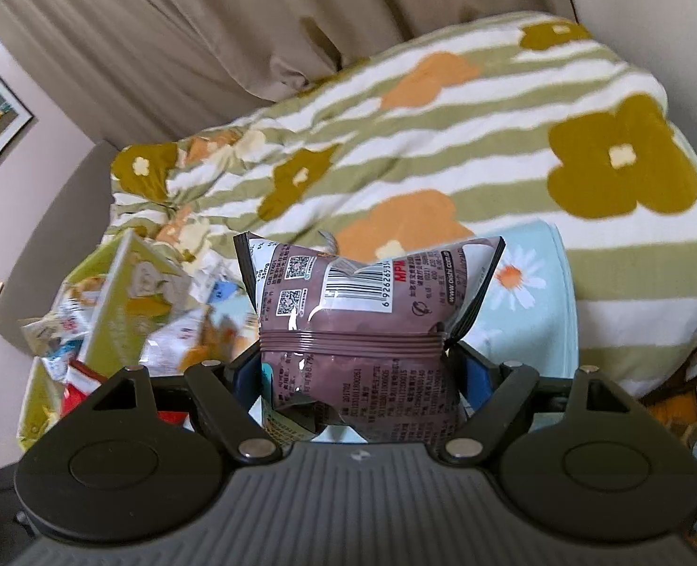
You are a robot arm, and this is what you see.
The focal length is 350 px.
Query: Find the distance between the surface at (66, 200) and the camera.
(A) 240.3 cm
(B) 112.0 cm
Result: B
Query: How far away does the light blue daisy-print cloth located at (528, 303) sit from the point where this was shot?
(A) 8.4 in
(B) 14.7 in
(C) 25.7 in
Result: A
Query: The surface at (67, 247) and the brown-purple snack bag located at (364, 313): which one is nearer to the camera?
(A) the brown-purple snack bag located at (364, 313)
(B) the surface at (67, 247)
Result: A
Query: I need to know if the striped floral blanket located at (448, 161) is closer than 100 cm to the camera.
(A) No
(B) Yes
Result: B
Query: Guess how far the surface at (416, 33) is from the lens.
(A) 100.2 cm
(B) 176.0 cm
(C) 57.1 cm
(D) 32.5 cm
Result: A
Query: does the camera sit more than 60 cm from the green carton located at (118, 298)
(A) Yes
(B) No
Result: B
